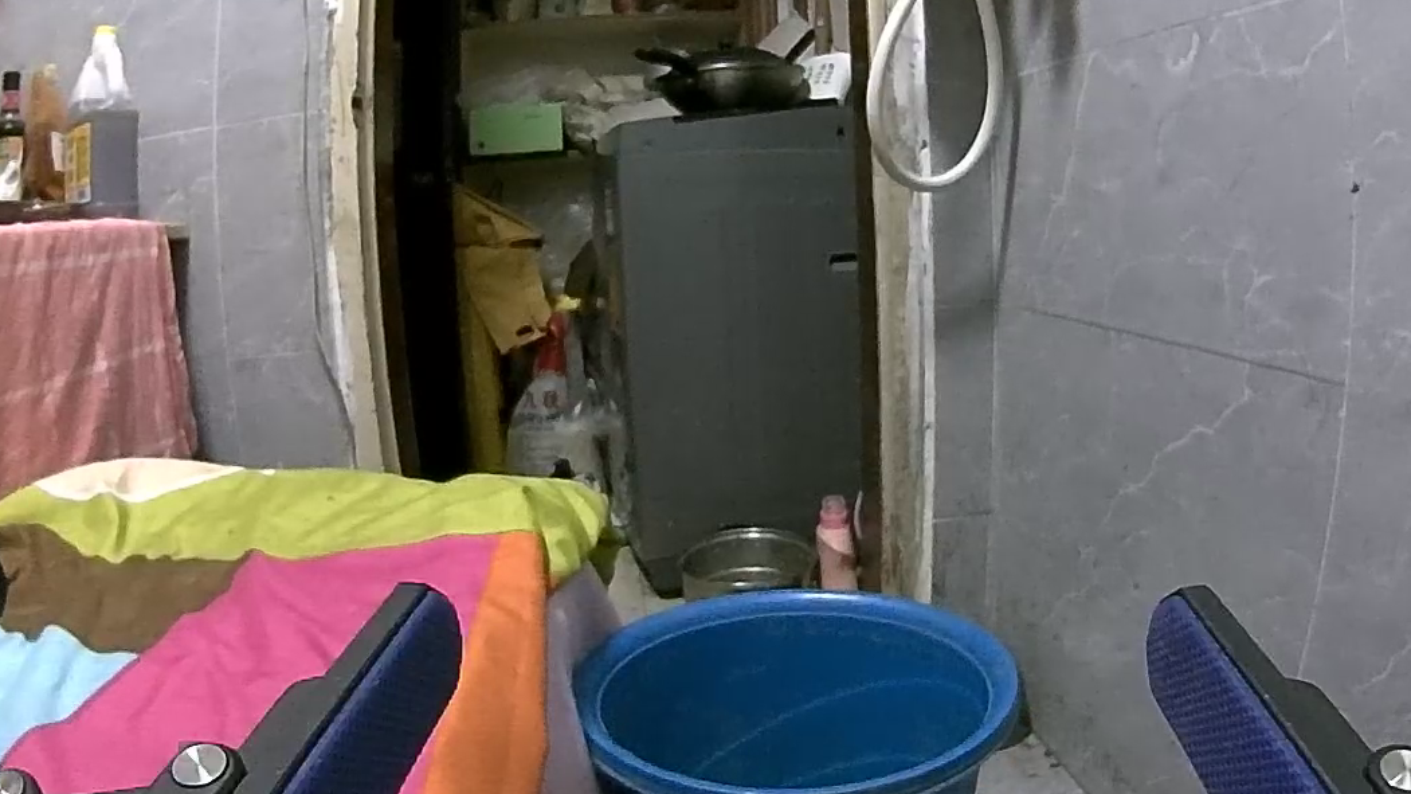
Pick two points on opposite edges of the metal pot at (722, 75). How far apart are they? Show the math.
True size ≈ 30.8 cm
Edges: (653, 81), (806, 79)
Size in the image = sqrt((806 - 653)^2 + (81 - 79)^2) = 153 px
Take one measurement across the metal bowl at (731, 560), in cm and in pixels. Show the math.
True size ≈ 22.7 cm
Edges: (679, 567), (814, 551)
Size in the image = sqrt((814 - 679)^2 + (567 - 551)^2) = 136 px
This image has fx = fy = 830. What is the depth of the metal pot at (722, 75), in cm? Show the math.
Depth = focal length * true size / size in the image = 830 * 30.8 / 153 = 167.1 cm
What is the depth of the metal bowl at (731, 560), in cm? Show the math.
Depth = focal length * true size / size in the image = 830 * 22.7 / 136 = 138.5 cm
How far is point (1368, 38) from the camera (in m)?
0.44
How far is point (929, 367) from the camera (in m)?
1.09
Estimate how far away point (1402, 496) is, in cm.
45.1
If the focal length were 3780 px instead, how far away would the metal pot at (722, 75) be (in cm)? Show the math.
Depth = focal length * true size / size in the image = 3780 * 30.8 / 153 = 760.9 cm
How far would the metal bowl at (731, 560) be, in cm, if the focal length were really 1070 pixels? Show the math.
Depth = focal length * true size / size in the image = 1070 * 22.7 / 136 = 178.6 cm
